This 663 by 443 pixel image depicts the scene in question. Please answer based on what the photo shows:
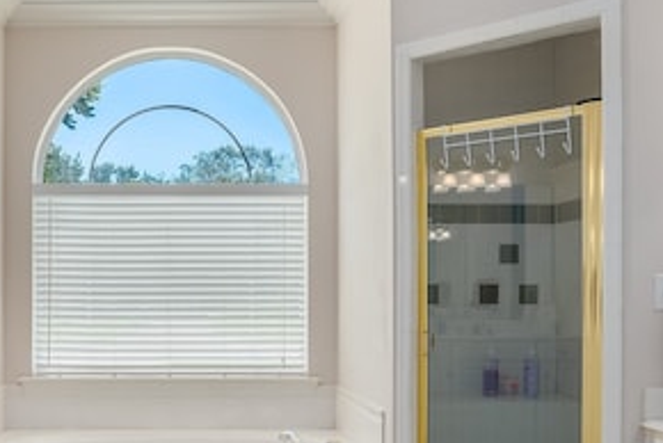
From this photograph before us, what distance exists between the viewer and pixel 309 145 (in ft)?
14.3

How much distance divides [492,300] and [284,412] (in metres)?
1.51

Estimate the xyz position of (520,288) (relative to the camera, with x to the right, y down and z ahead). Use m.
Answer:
(0.70, 0.27, 3.14)

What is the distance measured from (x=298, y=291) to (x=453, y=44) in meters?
1.69

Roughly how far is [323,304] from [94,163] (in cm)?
148

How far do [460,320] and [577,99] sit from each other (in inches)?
39.9

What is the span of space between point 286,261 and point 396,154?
4.20 ft

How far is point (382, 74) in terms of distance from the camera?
11.2 feet

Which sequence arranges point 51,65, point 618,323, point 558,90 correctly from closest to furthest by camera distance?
point 618,323 → point 558,90 → point 51,65

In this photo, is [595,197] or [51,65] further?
[51,65]

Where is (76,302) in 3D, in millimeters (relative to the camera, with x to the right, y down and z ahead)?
(-1388, 438, 4082)

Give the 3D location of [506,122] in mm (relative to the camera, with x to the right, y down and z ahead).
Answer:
(629, -360, 3122)

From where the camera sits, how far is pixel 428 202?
3213 millimetres

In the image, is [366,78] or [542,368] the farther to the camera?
[366,78]

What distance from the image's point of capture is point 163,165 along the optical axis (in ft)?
14.0

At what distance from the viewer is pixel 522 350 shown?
311 centimetres

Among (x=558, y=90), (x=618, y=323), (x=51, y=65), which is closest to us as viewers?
(x=618, y=323)

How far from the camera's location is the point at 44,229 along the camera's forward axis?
4.08 metres

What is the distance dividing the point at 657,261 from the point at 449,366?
839mm

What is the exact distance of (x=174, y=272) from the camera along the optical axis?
421 cm

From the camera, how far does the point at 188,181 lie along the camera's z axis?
169 inches

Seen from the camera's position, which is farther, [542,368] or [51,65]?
[51,65]

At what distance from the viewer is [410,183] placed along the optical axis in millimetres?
3198
